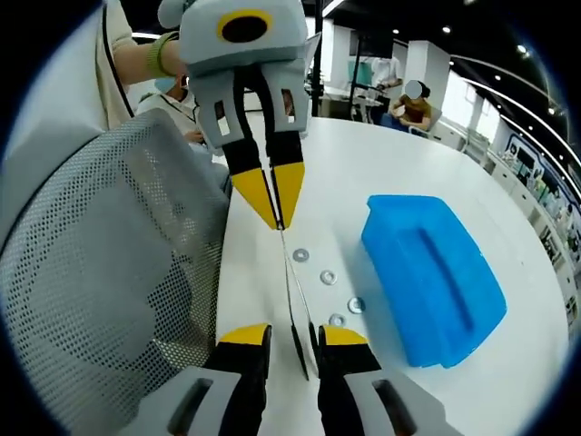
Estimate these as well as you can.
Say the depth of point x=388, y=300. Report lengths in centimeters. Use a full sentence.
The camera is separated from point x=388, y=300 by 15.5cm.
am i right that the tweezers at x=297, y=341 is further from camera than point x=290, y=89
yep
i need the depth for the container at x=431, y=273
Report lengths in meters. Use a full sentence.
The container at x=431, y=273 sits 0.171m from the camera.
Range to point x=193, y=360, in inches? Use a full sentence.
The camera is separated from point x=193, y=360 by 5.0in.
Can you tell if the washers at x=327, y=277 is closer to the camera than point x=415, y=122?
yep
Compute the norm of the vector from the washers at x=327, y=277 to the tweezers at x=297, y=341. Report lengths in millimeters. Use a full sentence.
A straight line from the washers at x=327, y=277 to the tweezers at x=297, y=341 would be 65mm long.
